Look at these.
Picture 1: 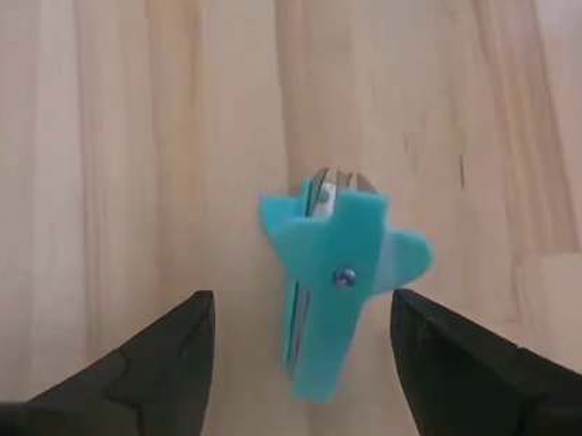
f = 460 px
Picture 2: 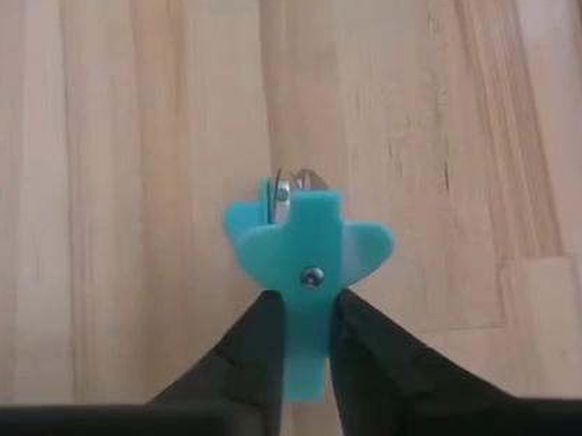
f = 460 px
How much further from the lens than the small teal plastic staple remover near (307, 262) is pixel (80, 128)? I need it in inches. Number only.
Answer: 1.2
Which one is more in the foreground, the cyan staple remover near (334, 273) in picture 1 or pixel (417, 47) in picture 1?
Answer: cyan staple remover near (334, 273) in picture 1
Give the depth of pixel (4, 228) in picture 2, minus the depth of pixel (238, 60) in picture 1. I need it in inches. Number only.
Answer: -0.8
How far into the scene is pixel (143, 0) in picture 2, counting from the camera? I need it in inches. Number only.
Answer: 5.3
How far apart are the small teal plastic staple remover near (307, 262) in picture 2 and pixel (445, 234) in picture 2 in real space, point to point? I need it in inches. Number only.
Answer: 2.5
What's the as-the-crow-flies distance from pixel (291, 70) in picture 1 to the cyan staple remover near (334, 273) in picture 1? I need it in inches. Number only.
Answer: 2.8
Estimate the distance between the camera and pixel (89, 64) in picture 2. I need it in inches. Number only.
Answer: 5.0
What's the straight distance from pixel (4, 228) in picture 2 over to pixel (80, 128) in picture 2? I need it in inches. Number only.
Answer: 1.3
